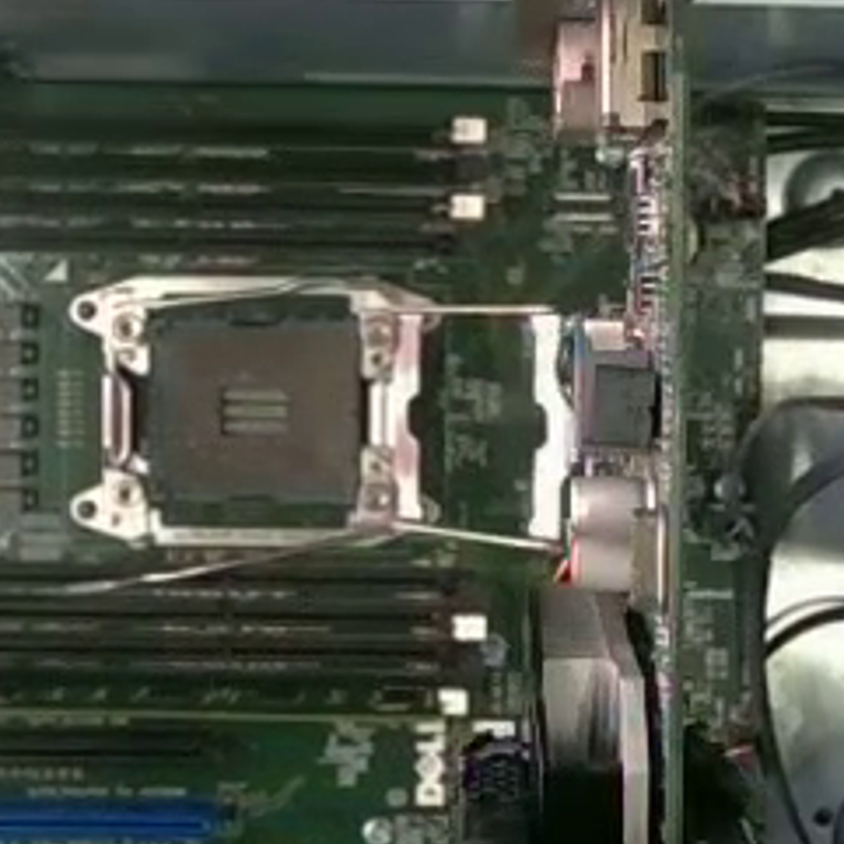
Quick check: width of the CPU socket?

3.3 in.

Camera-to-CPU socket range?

15.2 in.

